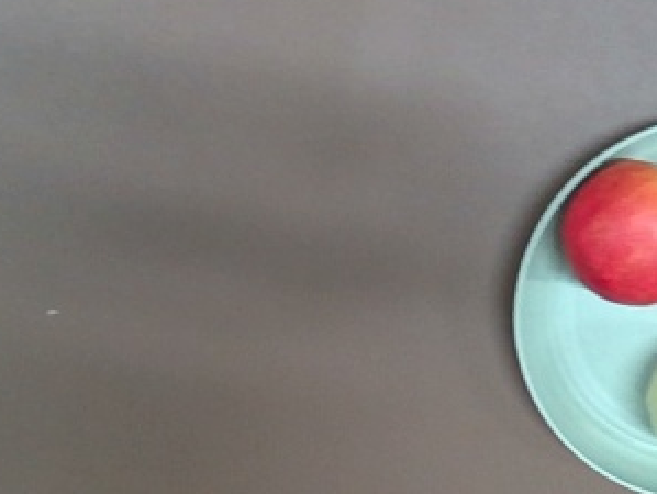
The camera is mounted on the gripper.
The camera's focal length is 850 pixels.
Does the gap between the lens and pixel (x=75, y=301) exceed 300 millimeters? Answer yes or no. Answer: Yes.
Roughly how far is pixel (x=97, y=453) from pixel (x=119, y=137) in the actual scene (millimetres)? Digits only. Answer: 202
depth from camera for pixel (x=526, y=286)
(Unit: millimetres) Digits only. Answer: 479
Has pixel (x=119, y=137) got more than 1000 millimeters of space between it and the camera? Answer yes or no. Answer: No.
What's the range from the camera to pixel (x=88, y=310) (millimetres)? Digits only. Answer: 545
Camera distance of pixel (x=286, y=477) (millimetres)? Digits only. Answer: 540
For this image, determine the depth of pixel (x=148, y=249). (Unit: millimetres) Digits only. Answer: 531
